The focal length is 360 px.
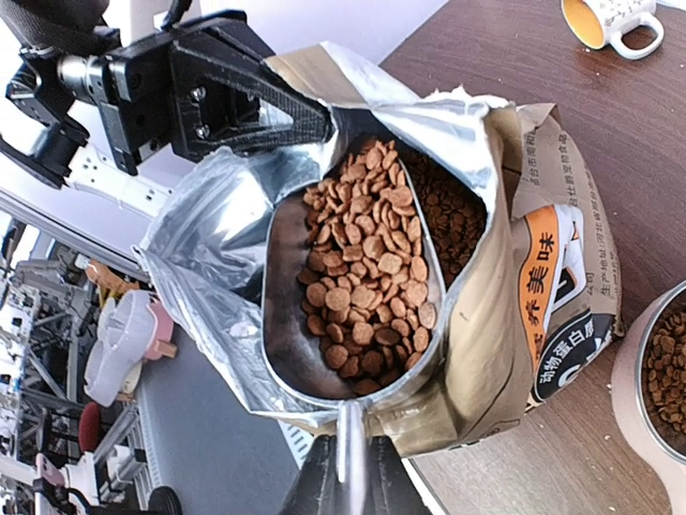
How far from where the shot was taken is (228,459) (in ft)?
1.487

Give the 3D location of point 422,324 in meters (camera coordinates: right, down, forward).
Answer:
(0.023, 0.021, 0.109)

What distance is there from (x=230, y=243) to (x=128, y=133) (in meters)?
0.072

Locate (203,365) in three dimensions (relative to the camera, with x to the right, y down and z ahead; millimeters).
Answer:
(-250, 190, 575)

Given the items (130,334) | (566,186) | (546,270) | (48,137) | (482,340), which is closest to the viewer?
(482,340)

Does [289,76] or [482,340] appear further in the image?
[289,76]

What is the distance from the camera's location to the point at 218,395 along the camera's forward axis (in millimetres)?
521

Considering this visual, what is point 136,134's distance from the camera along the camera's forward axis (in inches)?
5.70

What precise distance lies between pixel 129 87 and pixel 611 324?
0.252m

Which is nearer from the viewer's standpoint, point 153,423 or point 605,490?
point 605,490

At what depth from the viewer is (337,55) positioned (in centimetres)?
13.7

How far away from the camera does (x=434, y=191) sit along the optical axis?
0.432 feet

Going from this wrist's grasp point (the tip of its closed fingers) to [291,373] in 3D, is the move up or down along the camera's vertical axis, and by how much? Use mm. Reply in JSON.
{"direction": "up", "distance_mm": 18}

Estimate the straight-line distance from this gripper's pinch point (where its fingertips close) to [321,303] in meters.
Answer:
0.052

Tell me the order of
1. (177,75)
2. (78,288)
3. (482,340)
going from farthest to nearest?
(78,288) → (177,75) → (482,340)

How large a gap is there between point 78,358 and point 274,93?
166.53 inches

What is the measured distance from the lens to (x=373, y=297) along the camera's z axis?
0.120m

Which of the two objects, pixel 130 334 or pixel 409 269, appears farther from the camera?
pixel 130 334

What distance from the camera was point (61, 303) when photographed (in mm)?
1043

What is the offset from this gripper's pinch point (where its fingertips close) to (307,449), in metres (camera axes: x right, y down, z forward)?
(-0.051, 0.177, 0.299)

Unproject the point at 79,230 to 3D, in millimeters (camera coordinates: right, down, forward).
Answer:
(-550, -51, 605)

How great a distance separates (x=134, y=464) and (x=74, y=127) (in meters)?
0.627

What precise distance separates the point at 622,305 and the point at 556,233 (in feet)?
0.748

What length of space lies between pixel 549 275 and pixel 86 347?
4235 millimetres

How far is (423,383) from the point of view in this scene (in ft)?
0.322

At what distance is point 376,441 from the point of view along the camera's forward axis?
79 millimetres

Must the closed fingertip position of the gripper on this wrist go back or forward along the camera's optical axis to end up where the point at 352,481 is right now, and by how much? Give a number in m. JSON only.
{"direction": "back", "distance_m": 0.024}
